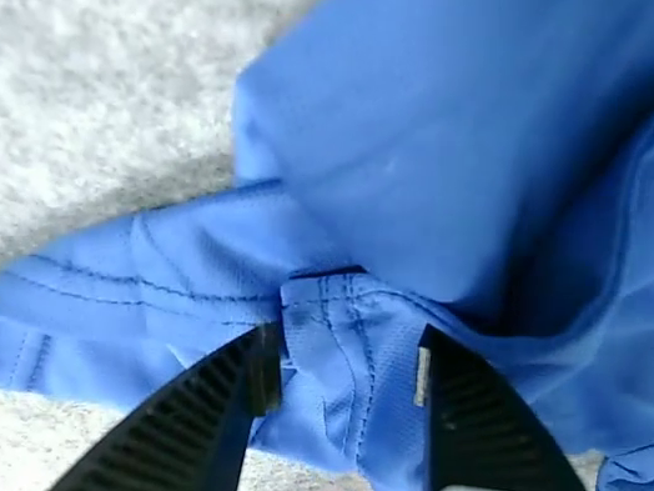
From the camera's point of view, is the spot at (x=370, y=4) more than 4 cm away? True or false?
true
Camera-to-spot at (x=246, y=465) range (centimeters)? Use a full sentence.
From the lens, the spot at (x=246, y=465) is about 21.6 cm away.
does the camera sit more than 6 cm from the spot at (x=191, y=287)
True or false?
true
